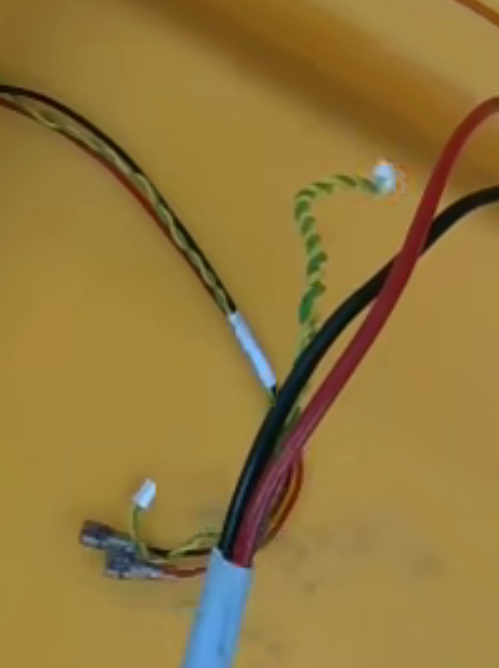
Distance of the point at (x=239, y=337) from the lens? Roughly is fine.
28 centimeters from the camera.

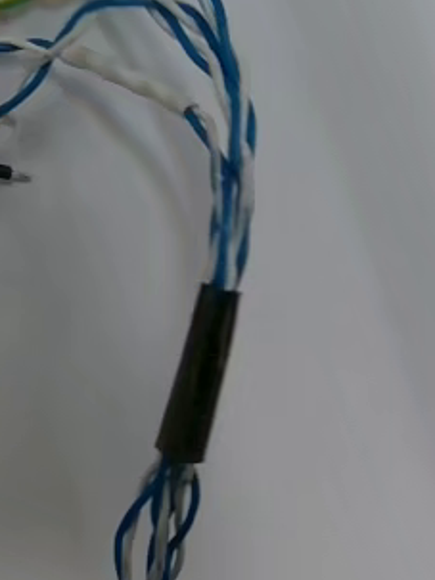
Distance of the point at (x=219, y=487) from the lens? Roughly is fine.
12 centimeters from the camera.

